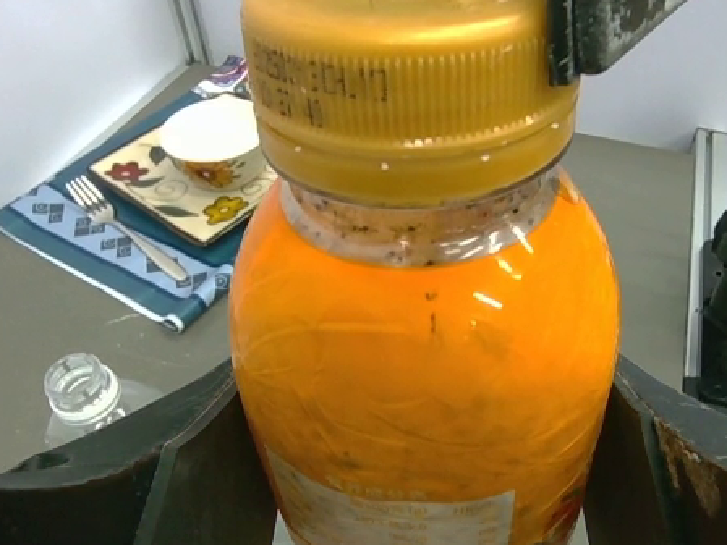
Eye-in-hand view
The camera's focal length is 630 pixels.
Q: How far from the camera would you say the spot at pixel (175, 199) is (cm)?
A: roughly 70.5 cm
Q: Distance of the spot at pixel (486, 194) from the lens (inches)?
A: roughly 2.7 in
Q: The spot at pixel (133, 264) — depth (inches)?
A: roughly 26.1 in
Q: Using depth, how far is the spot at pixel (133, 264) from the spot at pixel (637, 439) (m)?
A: roughly 0.642 m
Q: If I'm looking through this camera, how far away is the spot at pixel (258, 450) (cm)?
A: roughly 8.2 cm
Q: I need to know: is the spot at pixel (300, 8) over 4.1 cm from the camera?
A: yes
